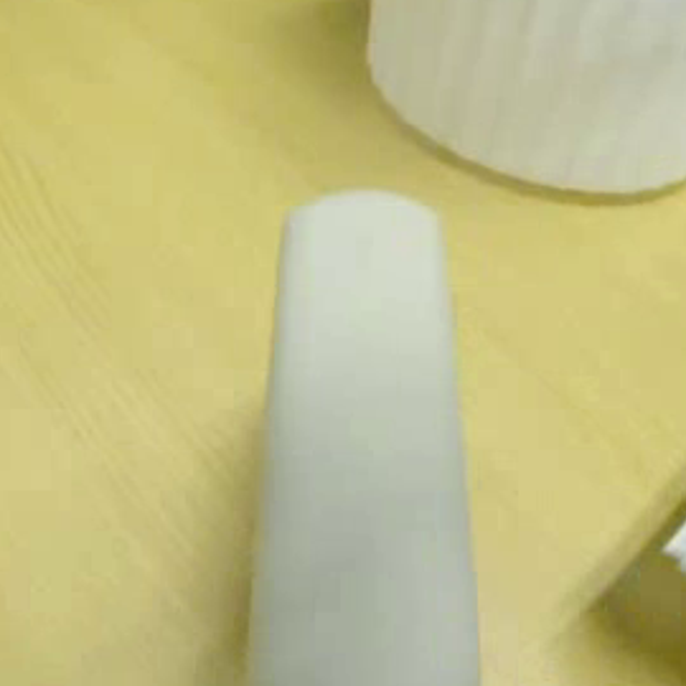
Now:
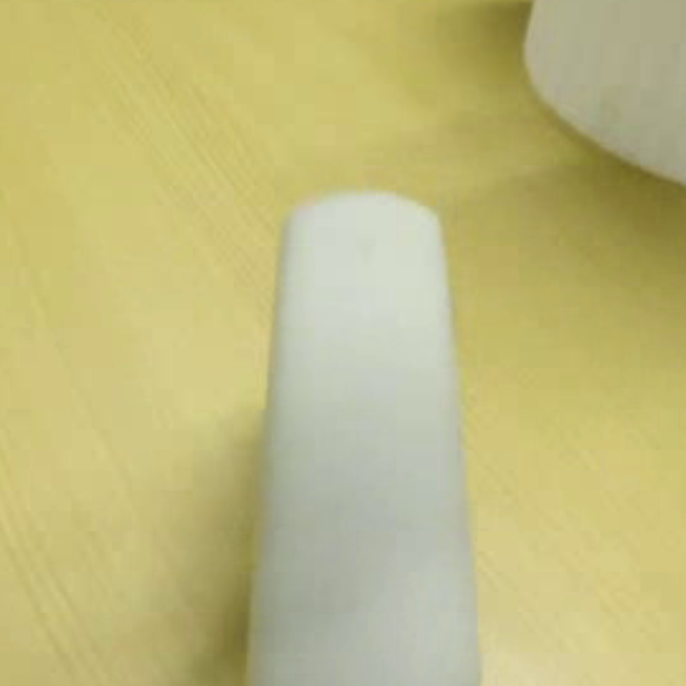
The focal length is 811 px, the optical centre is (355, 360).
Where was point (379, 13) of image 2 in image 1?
[209, 26]
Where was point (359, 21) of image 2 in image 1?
[183, 35]
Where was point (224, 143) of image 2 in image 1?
[26, 197]
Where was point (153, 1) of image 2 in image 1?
out of view
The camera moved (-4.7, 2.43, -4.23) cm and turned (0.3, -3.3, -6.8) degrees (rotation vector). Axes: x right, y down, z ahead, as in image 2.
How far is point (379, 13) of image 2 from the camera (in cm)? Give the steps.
Same point in image 1: (209, 26)
Lens distortion: too large to triangulate
Depth by eye ≈ 44.6 cm
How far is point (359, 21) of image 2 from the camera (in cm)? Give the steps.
Same point in image 1: (183, 35)
Lens distortion: too large to triangulate
Depth by eye ≈ 43.9 cm
